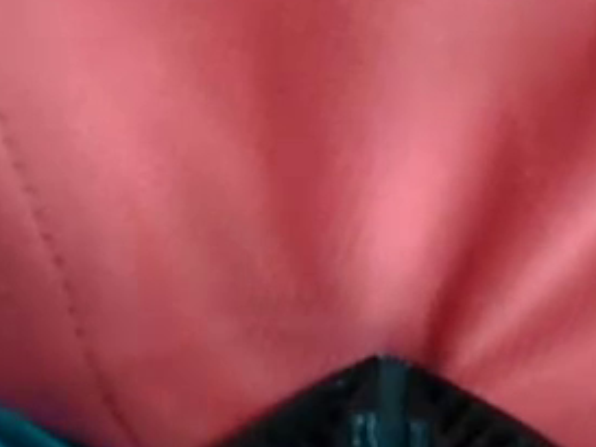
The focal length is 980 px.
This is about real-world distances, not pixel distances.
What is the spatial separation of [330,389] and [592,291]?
34mm

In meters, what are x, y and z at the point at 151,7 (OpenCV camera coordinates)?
(-0.016, -0.023, 0.112)

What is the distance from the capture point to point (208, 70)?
113 millimetres

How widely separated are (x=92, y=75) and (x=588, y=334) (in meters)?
0.065

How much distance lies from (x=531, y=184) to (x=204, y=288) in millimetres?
41

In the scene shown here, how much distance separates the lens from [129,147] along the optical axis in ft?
0.382

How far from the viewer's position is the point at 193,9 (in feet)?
0.366

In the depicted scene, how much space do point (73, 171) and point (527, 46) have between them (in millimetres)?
53

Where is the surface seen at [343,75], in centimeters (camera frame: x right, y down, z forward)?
(0.5, -1.7, 11.1)

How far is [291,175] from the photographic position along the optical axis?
0.116 metres

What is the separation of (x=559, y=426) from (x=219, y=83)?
0.061 metres

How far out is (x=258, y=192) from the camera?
11.8 centimetres

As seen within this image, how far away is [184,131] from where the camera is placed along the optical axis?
11.6 cm

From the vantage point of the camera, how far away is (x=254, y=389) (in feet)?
0.412

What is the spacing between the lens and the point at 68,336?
125 millimetres

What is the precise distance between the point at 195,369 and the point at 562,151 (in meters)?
0.052

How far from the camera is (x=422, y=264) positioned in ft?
0.387

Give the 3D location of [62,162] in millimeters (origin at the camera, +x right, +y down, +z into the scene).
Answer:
(-26, -7, 116)
